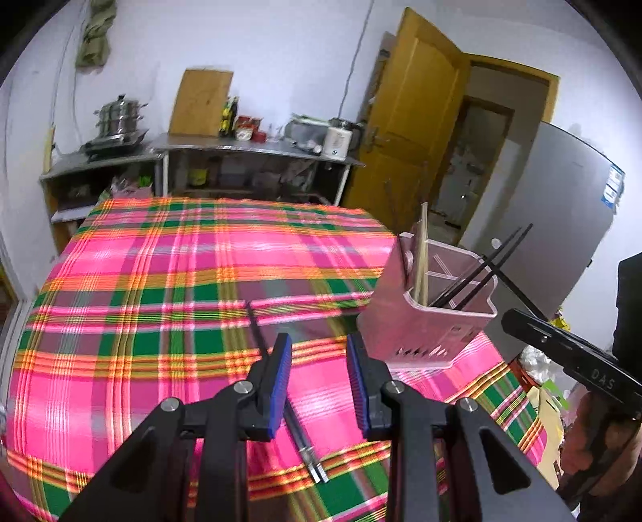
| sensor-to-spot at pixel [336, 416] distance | 22.3 cm |
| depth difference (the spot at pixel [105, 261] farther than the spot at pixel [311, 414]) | 7.0 cm |
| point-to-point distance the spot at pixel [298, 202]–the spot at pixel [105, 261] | 130.8 cm |
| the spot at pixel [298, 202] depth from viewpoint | 150.0 cm |
